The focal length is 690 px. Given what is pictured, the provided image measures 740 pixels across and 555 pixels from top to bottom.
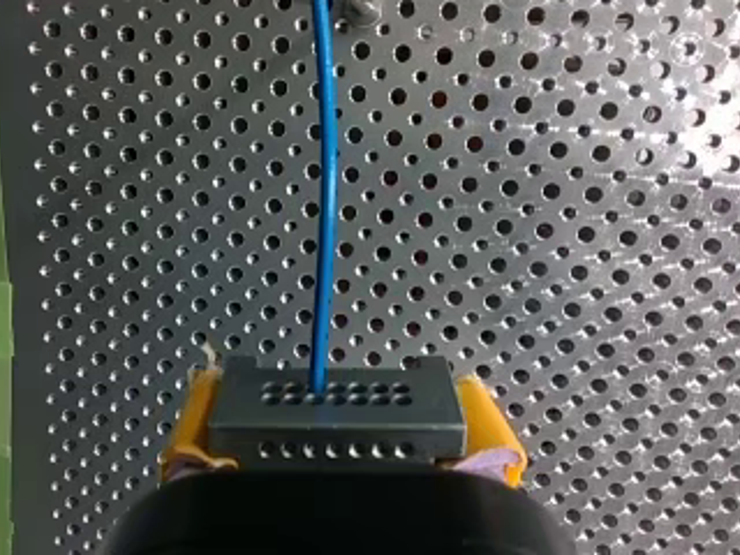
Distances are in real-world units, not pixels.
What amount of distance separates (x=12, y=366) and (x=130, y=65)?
0.635 ft

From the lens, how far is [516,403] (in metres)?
0.386

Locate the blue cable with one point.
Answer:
[327, 209]

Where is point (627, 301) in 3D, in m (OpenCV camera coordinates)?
(0.132, 0.013, 0.366)

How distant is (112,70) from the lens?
357 mm

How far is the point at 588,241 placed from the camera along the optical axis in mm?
362

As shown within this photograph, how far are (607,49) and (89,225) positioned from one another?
280 millimetres

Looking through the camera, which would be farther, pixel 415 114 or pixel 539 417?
pixel 539 417

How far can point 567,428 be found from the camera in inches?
15.40

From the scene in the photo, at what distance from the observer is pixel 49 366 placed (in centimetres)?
40.7

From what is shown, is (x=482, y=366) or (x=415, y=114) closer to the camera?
(x=415, y=114)

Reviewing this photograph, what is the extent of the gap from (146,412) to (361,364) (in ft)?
0.443

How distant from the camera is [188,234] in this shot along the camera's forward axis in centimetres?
37.6

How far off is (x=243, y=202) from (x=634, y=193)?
199mm

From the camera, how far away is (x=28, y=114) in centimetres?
36.6

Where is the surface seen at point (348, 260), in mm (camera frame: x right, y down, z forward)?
(-12, -9, 372)

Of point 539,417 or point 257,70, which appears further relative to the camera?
point 539,417

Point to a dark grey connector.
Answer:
(336, 415)

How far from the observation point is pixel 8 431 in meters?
0.419
